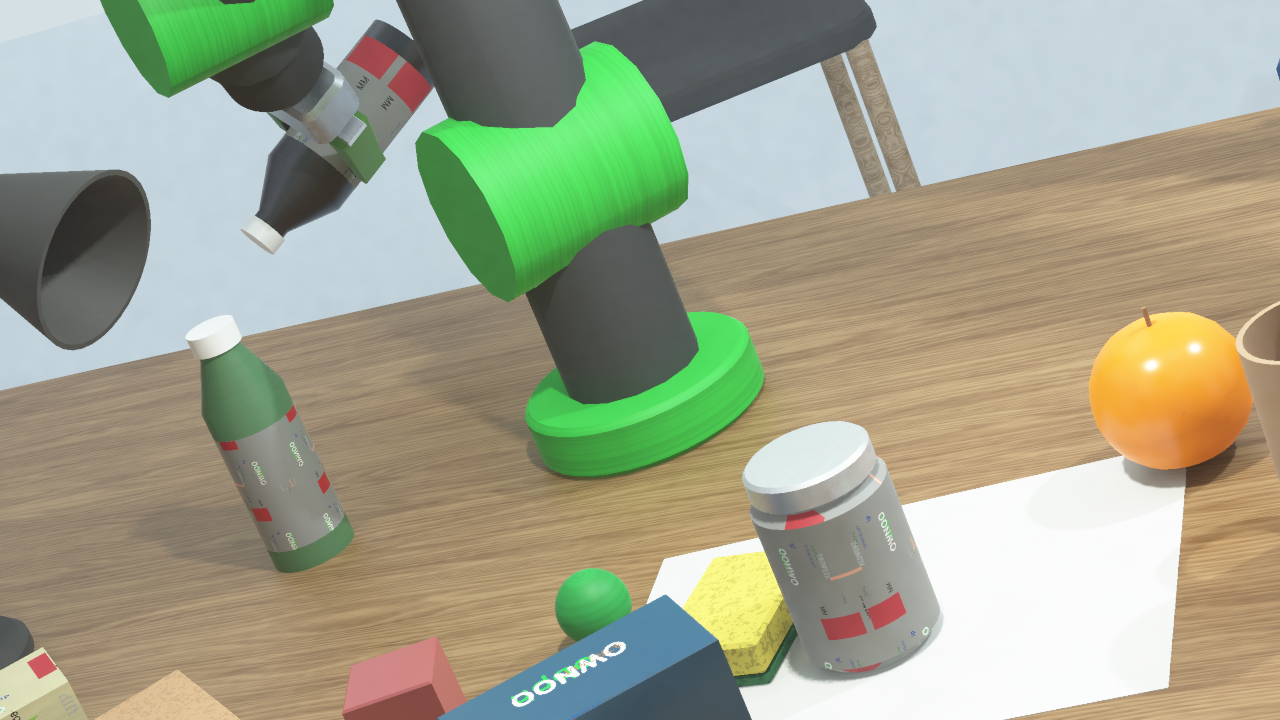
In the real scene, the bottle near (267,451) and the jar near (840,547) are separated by 0.47m, point to point.
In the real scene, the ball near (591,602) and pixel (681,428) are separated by 0.21m, point to point.
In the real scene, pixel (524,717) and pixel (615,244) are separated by 0.42m, point to point.
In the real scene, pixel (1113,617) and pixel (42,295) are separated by 0.59m, point to point.
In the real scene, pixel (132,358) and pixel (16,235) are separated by 2.99m, point to point.
